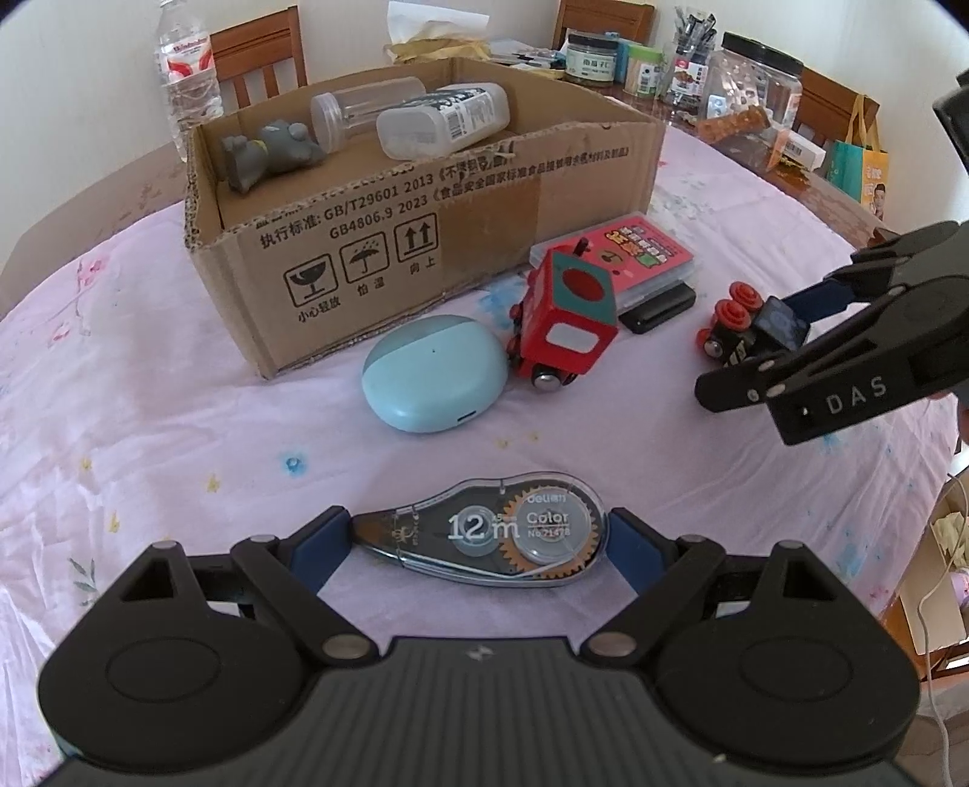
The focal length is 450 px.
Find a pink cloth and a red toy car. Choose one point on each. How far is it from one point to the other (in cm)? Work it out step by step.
Pink cloth: at (139, 430), depth ≈ 16.9 cm
Red toy car: at (567, 321), depth ≈ 15.0 cm
Offset across the image ≈ 19.5 cm
Depth offset = 16.9 - 15.0 = 1.9 cm
Straight-line distance = sqrt(offset across the image^2 + depth offset^2) = sqrt(19.5^2 + 1.9^2) = 19.6 cm
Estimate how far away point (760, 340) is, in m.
0.179
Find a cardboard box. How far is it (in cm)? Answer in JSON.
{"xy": [344, 247], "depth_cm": 16.3}
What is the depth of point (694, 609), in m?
0.070
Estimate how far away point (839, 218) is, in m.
0.328
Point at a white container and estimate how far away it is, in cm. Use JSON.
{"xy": [446, 121], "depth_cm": 25.4}
